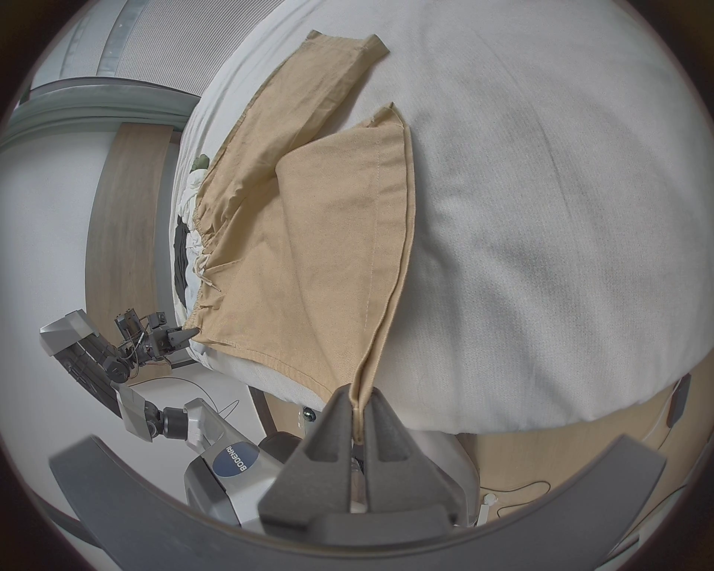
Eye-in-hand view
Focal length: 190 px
Q: how far is it point (187, 373) to point (184, 227)
Measure in millimeters. Number only.
A: 834
Q: Does point (184, 227) lie beyond 200 mm of the camera?
A: yep
Q: Length of the straight line joining point (430, 236) and point (431, 294), in millimeters? Number only.
A: 44
Q: What's the z-distance of point (187, 373) from the camera, in millimeters? Number only.
A: 782
Q: Is point (532, 289) nearer than 50 mm to the camera or not?
A: nope
